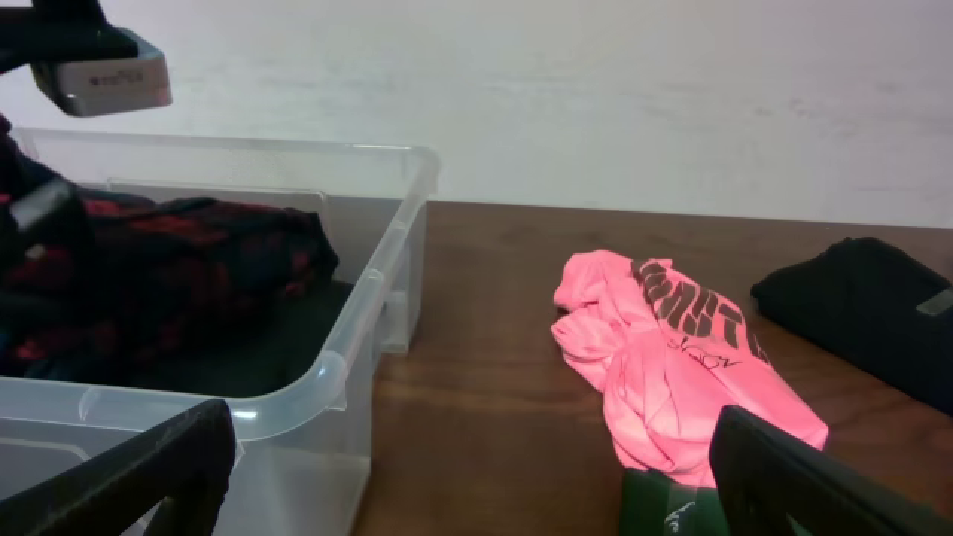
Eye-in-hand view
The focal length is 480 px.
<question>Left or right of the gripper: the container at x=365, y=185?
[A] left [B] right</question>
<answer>A</answer>
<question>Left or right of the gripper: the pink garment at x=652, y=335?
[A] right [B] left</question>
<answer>A</answer>
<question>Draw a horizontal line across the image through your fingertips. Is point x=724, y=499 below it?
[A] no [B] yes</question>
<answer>B</answer>
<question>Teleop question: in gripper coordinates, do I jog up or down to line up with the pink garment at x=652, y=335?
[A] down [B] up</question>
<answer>A</answer>
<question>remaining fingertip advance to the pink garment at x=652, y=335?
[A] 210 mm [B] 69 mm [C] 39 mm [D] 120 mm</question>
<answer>A</answer>
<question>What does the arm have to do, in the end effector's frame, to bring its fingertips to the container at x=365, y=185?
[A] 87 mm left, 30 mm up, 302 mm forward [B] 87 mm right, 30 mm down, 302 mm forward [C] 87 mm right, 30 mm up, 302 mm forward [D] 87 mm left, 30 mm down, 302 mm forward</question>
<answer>D</answer>
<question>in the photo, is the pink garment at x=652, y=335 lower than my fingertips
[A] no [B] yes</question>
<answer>A</answer>
